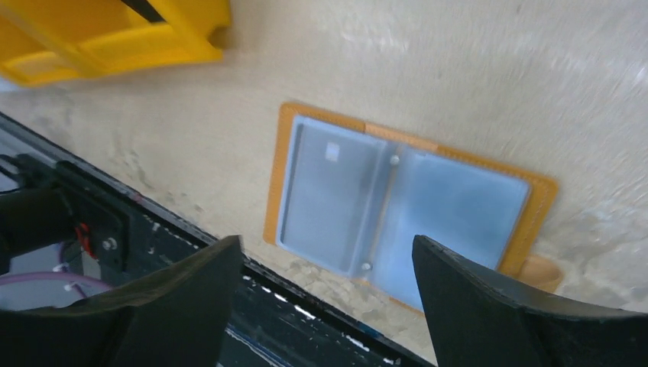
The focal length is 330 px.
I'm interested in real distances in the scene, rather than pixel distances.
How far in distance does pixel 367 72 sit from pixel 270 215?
120 millimetres

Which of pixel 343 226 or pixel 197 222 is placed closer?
pixel 343 226

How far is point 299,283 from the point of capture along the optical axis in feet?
0.828

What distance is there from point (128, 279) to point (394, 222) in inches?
12.31

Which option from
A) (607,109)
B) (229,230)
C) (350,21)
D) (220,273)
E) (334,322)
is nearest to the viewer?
(220,273)

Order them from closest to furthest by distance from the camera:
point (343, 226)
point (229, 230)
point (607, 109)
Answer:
point (607, 109)
point (343, 226)
point (229, 230)

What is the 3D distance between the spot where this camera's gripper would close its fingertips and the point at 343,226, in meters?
0.062

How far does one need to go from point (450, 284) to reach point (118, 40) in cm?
23.5

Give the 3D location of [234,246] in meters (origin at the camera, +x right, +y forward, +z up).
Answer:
(-0.036, 0.126, -0.022)

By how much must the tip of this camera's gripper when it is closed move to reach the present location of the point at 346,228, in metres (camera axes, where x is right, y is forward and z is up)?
(0.012, 0.061, 0.001)

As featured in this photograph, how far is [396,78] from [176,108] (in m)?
0.180

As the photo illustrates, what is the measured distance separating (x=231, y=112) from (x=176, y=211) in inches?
4.61

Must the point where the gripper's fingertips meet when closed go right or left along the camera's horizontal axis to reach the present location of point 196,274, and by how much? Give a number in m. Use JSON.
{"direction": "left", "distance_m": 0.036}

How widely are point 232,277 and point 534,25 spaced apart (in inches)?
6.58

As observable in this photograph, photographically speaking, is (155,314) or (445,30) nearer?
(155,314)

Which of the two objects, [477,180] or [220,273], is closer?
[220,273]

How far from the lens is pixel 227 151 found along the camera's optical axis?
0.250 m

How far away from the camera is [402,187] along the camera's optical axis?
187 mm

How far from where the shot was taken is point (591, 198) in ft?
0.503

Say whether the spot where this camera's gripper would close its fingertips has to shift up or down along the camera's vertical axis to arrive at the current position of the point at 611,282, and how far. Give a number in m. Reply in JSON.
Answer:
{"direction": "down", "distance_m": 0.019}

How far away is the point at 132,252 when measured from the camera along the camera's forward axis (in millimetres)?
343

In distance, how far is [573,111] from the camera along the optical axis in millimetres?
148

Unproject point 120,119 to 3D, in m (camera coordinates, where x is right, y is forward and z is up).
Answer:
(-0.192, 0.300, 0.063)

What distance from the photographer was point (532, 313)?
0.062m

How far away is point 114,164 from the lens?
0.324m

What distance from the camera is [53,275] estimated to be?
0.428 meters

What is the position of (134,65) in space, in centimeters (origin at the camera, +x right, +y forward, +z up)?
(-13.3, 22.2, 8.3)
